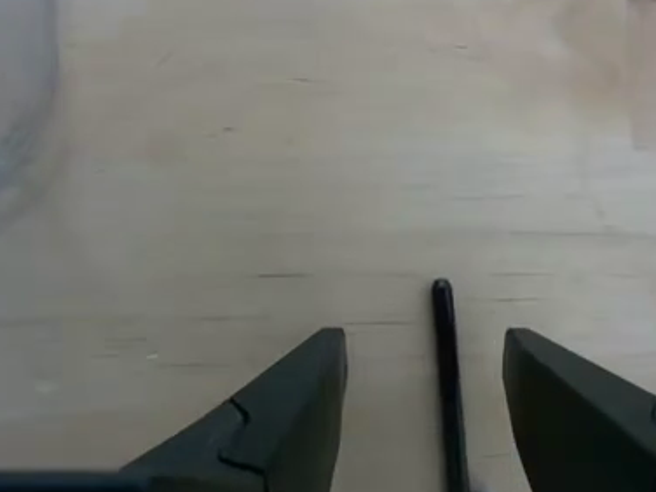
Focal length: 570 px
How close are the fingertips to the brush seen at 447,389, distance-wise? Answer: It's 9mm.
